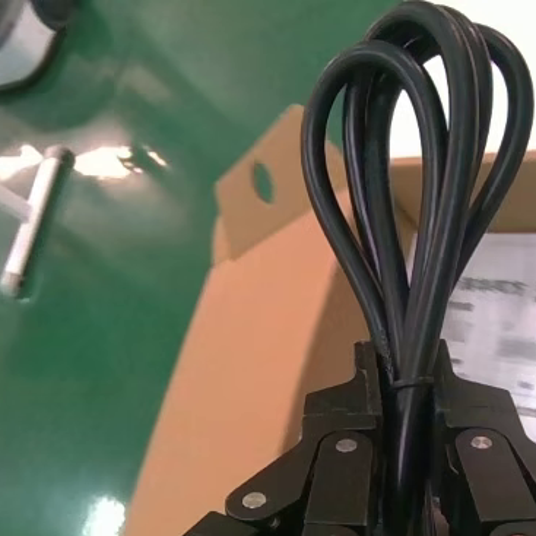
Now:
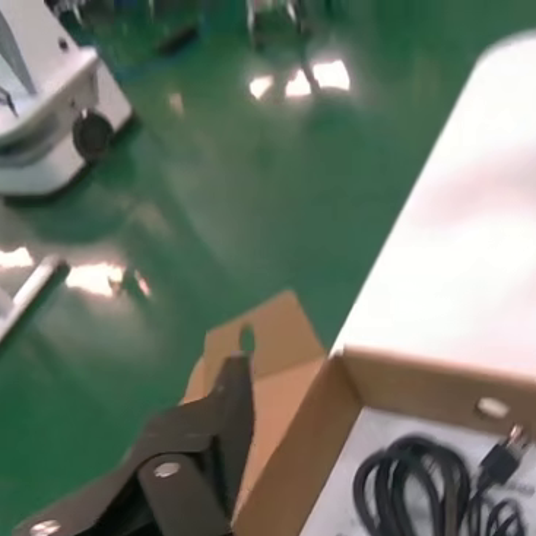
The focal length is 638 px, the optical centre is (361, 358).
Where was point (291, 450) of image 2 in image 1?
[342, 305]
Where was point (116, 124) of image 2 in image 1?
out of view
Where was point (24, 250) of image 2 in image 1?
[28, 148]
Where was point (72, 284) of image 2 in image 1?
[83, 172]
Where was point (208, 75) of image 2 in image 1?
out of view
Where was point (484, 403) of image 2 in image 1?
out of view
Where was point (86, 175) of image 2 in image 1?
[60, 48]
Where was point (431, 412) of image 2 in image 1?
[503, 222]
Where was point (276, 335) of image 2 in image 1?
[294, 168]
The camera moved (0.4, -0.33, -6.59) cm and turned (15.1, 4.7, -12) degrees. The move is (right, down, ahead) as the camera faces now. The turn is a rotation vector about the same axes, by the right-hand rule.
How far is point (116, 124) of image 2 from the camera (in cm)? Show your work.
Match in image 1: out of view, so can't triangulate
Depth ≈ 243.9 cm
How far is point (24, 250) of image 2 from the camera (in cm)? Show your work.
Match in image 1: (28, 148)
Lens distortion: small
Without the rotation = (28, 148) rotated by (-15.1, -4.7, 12) degrees = (16, 250)
Shift in x = 16 - 24 = -8 px, too small to triangulate
Depth ≈ 208.5 cm
